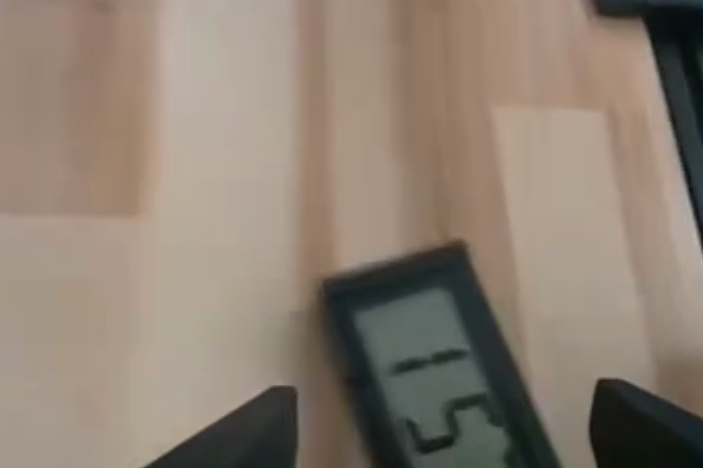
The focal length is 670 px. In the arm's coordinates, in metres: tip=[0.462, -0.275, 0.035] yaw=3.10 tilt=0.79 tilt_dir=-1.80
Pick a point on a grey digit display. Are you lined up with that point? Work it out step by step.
Grey digit display: at (448, 409)
Going straight down, the gripper lands at: (417, 442)
Gap right in the image ~ 0.007 m
Gap up in the image ~ 0.007 m
Image right, in the arm's axes = (cos(yaw), sin(yaw)) = (cos(3.10), sin(3.10)) = (-0.999, 0.042)
Image up, in the arm's axes = (-sin(yaw), cos(yaw)) = (-0.042, -0.999)
Move = gap right * image right + gap up * image up = 0.007 * (-0.999, 0.042) + 0.007 * (-0.042, -0.999) = (-0.007, -0.007) m
Goal = tip + move = (0.462, -0.275) + (-0.007, -0.007) = (0.455, -0.282) m
Length of the move = sqrt((-0.007)**2 + (-0.007)**2) = 0.010 m
Lined up (within 0.02 m)? 0.010 < 0.02, so yes
